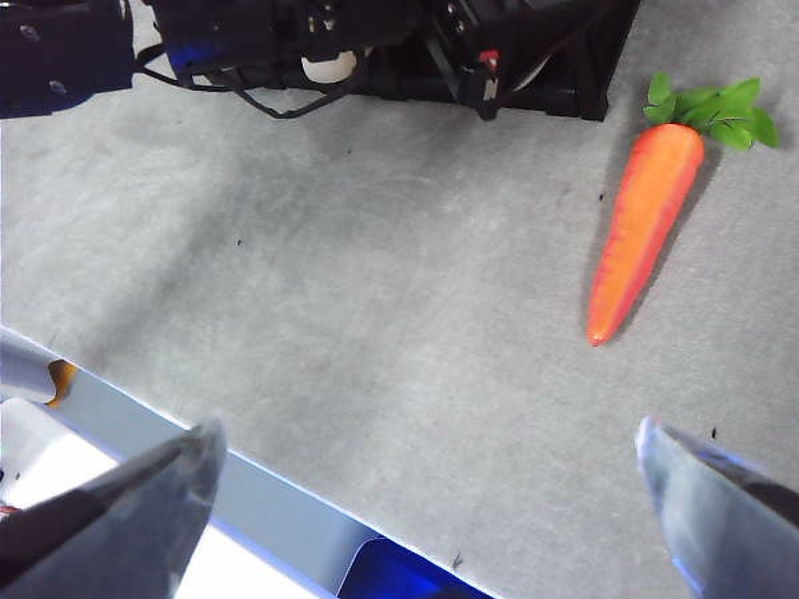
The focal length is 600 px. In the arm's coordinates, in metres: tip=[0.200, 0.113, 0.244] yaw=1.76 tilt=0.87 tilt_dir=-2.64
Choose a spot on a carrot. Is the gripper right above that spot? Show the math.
Carrot: pixel (668, 152)
Where the gripper would land: (579, 537)
Offset right in the picture ≈ 0.078 m
Offset up in the picture ≈ 0.206 m
Picture right, in the arm's axes = (cos(yaw), sin(yaw)) = (cos(1.76), sin(1.76)) = (-0.188, 0.982)
Picture up, in the arm's axes = (-sin(yaw), cos(yaw)) = (-0.982, -0.188)
Move = offset right × picture right + offset up × picture up = 0.078 × (-0.188, 0.982) + 0.206 × (-0.982, -0.188) = (-0.217, 0.038) m
New position = tip + move = (0.200, 0.113) + (-0.217, 0.038) = (-0.017, 0.151) m
Length of the move = √((-0.217)² + 0.038²) = 0.220 m
Lined up (within 0.02 m)? 0.220 ≥ 0.02, so no
